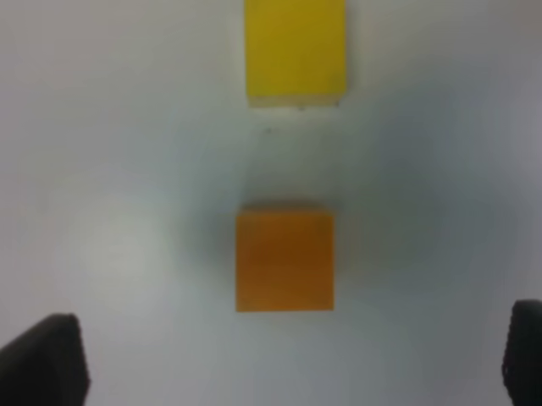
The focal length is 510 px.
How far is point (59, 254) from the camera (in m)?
0.230
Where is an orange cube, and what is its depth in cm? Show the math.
Position in the image: (284, 245)
Edge pixels: (284, 211), (284, 309)
Span in the image = 309 - 211 = 98 px
True span ≈ 3.8 cm
Depth = focal length · true span / span in the image = 510 · 3.8 / 98 = 19.8 cm
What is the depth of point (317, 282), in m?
0.199
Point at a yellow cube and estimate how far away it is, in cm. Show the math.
Position in the image: (294, 37)
Edge pixels: (245, 53), (344, 52)
Span in the image = √((344 - 245)² + (53 - 52)²) = 99 px
True span ≈ 3.8 cm
Depth = focal length · true span / span in the image = 510 · 3.8 / 99 = 19.6 cm
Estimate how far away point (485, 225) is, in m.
0.240
